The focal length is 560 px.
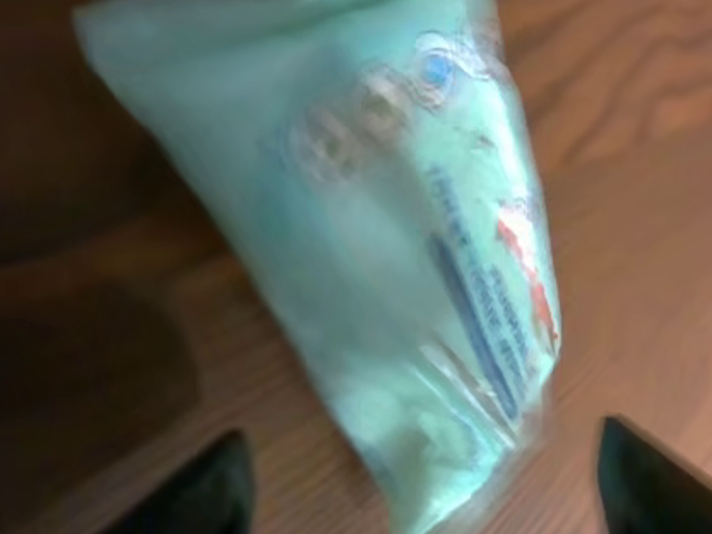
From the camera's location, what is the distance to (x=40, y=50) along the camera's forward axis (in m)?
0.09

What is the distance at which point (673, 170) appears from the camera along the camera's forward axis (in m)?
0.27

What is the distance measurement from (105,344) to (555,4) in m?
0.18

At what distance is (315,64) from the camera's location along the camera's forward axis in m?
0.09

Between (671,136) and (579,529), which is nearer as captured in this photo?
(579,529)

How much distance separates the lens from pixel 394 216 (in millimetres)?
99

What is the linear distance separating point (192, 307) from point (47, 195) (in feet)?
0.10

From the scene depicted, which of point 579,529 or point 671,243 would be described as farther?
point 671,243

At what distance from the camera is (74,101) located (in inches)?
3.71

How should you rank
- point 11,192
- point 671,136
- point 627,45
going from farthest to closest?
point 671,136, point 627,45, point 11,192

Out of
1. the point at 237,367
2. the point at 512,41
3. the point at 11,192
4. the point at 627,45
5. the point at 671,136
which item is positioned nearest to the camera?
the point at 11,192

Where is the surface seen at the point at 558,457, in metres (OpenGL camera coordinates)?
(0.081, -0.076, -0.213)

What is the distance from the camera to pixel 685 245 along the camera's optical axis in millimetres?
293

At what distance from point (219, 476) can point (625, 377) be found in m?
0.23

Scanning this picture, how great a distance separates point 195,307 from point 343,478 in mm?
60

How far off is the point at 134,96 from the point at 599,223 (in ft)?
0.61

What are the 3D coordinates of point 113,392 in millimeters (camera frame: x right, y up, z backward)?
(-42, -22, -102)

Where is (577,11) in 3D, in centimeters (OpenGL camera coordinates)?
(8.1, 9.4, -19.6)

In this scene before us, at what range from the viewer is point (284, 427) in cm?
12.6

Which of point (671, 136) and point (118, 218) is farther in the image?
point (671, 136)

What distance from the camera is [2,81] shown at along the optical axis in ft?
0.29

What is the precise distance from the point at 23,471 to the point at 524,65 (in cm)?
16.8

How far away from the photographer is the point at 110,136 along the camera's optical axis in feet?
0.32
